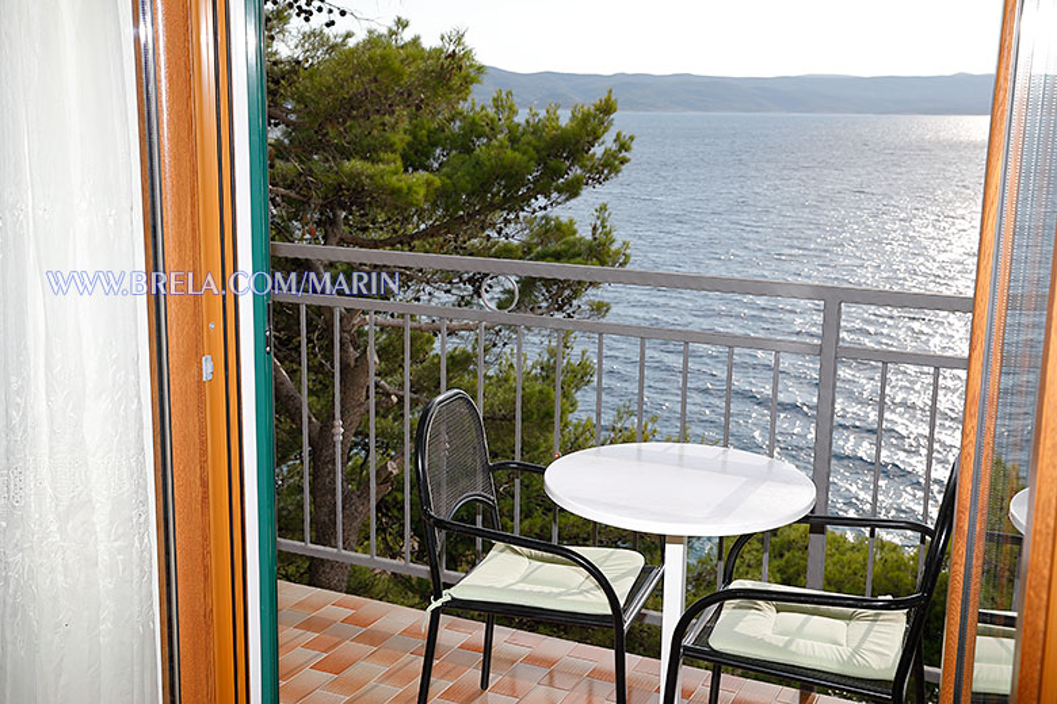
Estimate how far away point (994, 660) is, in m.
1.606
